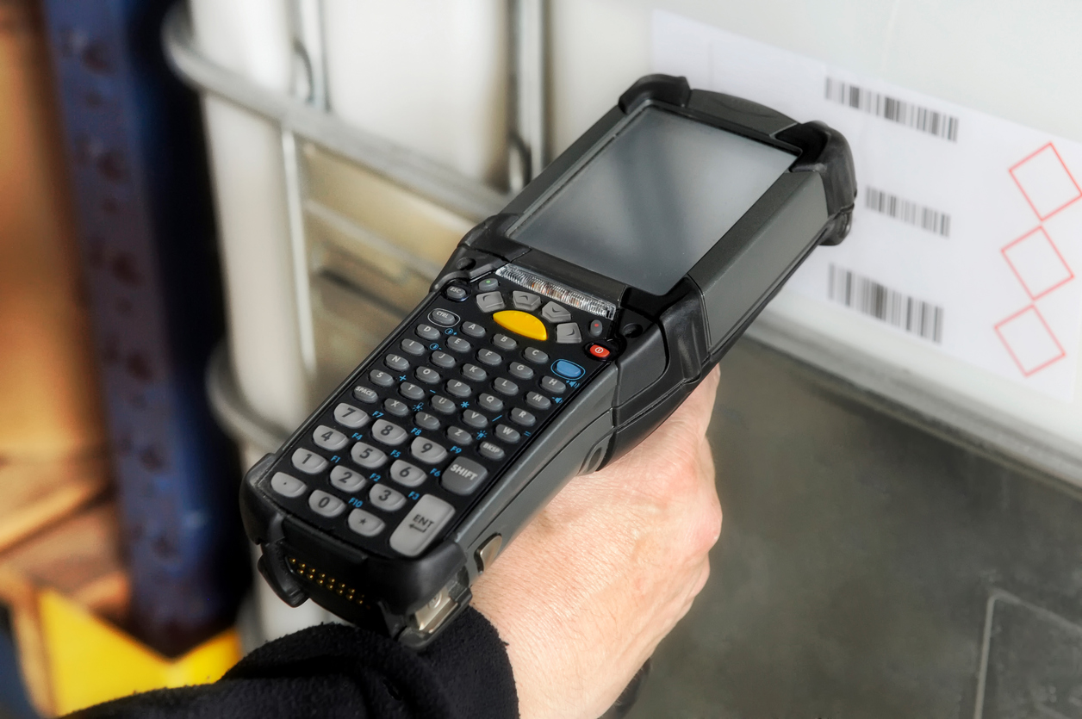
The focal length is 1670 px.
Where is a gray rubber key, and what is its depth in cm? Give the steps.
Location: (421, 525)
Endpoints: (397, 552), (444, 502)
Size in the image = sqrt((444 - 397)**2 + (552 - 502)**2) = 69 px
Real size ~ 1.7 cm
Distance from the camera = focal length * real size / size in the image = 1670 * 1.7 / 69 = 41.1 cm
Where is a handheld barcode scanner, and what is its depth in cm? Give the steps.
Location: (544, 351)
Endpoints: (280, 593), (817, 122)
Size in the image = sqrt((817 - 280)**2 + (593 - 122)**2) = 714 px
Real size ~ 19.4 cm
Distance from the camera = focal length * real size / size in the image = 1670 * 19.4 / 714 = 45.4 cm
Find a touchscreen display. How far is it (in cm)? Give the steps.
Location: (655, 200)
Endpoints: (523, 244), (782, 151)
Size in the image = sqrt((782 - 523)**2 + (244 - 151)**2) = 275 px
Real size ~ 8.0 cm
Distance from the camera = focal length * real size / size in the image = 1670 * 8.0 / 275 = 48.6 cm
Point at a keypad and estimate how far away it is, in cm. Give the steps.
Location: (434, 418)
Endpoints: (314, 518), (567, 307)
Size in the image = sqrt((567 - 314)**2 + (518 - 307)**2) = 329 px
Real size ~ 8.8 cm
Distance from the camera = focal length * real size / size in the image = 1670 * 8.8 / 329 = 44.7 cm
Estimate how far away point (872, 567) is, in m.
0.53
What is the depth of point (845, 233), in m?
0.49
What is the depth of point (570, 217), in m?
0.49
